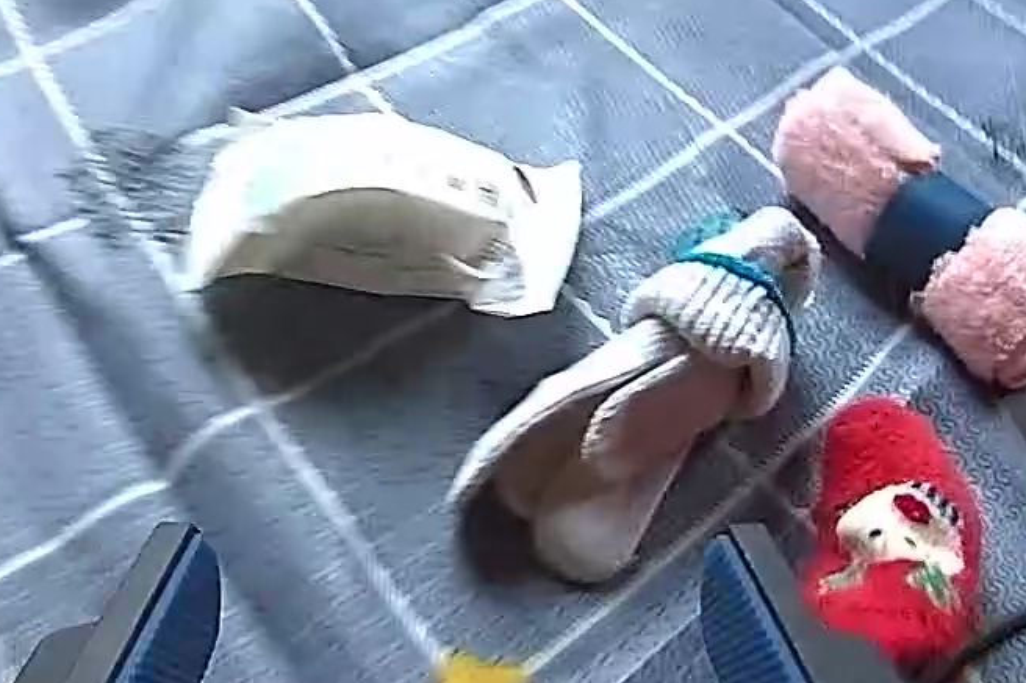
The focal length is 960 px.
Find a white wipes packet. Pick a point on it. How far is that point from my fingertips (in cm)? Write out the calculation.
Where the fingertips would meet: at (455, 531), depth ~ 13.1 cm
White wipes packet: at (362, 202), depth ~ 27.8 cm
Ahead = object depth - fingertip depth = 27.8 - 13.1 = 14.7 cm
Right of the fingertips ~ -2.7 cm
Down from the fingertips ~ -5.8 cm
Total distance = sqrt(ahead**2 + right**2 + down**2) = sqrt(14.7**2 + (-2.7)**2 + (-5.8)**2) = 16.0 cm
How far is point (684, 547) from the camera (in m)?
0.256
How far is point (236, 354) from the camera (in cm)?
28.6
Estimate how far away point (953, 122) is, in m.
0.383
